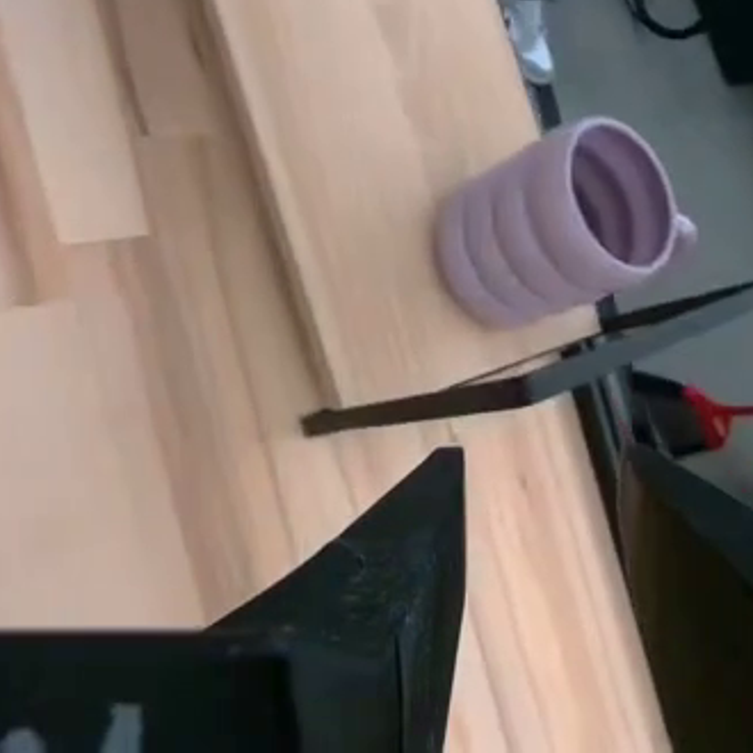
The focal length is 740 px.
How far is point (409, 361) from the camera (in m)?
0.389
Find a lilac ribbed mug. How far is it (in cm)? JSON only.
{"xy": [564, 227], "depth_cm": 33.5}
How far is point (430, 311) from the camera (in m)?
0.403
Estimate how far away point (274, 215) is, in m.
0.363
